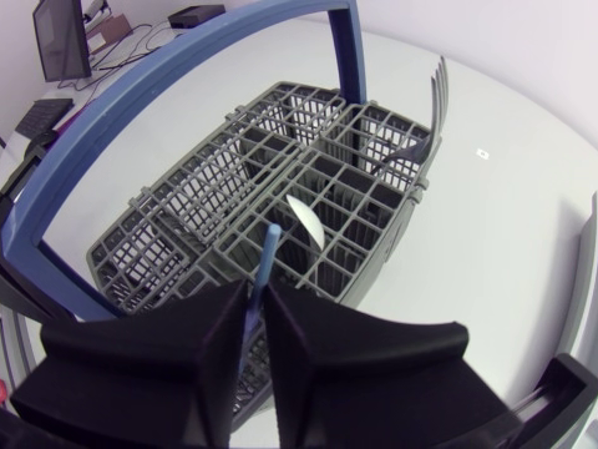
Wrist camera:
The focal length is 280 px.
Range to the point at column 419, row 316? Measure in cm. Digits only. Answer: 22.7
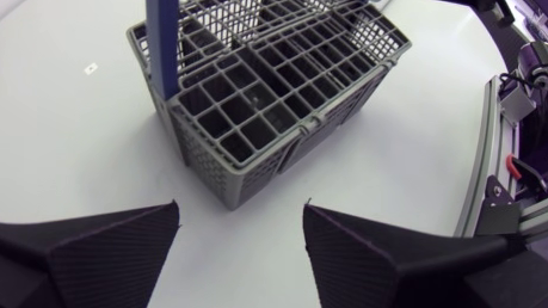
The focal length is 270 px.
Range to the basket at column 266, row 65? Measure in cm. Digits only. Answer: 17.9
